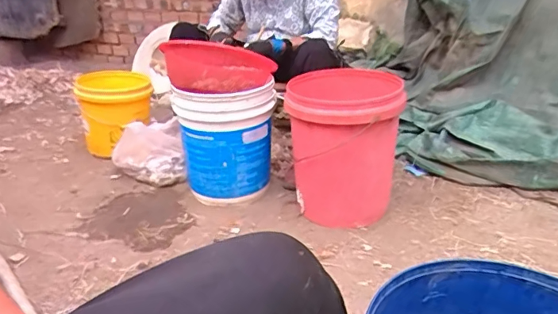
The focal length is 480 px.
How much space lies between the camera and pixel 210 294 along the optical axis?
360 mm

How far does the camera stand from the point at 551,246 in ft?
3.904

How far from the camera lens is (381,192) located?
1290mm

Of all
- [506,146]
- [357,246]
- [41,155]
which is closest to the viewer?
[357,246]

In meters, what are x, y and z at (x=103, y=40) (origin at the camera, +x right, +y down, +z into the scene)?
(-0.979, -0.653, 2.670)

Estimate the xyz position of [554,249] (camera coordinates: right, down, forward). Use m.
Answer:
(0.664, 0.223, 1.181)

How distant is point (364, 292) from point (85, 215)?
32.13 inches

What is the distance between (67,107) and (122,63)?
55.9cm

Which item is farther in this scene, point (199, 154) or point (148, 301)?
point (199, 154)

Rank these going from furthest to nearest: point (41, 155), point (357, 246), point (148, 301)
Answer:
point (41, 155) → point (357, 246) → point (148, 301)

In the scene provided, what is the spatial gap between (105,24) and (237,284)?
256.5 centimetres

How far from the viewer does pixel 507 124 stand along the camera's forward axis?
155.4cm

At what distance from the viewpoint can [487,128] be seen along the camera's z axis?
1585 mm

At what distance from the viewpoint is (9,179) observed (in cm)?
160.0

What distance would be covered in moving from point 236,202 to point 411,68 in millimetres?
1067

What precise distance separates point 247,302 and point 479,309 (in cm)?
38.5

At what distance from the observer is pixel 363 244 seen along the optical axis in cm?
122.4

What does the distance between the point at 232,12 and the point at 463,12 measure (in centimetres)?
81.3

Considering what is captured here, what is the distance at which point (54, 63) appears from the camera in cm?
262.1

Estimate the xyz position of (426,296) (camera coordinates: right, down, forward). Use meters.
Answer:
(0.181, 0.171, 0.596)

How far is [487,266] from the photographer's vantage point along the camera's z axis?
586 mm

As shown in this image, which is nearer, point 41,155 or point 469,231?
point 469,231

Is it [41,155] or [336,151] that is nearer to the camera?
[336,151]
